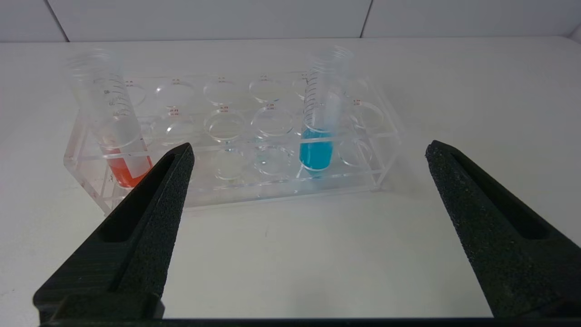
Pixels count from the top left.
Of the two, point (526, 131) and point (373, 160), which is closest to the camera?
point (373, 160)
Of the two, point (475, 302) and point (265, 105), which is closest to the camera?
point (475, 302)
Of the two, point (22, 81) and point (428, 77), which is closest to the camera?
point (22, 81)
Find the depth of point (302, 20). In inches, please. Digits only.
16.1
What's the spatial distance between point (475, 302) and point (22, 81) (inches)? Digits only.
19.6
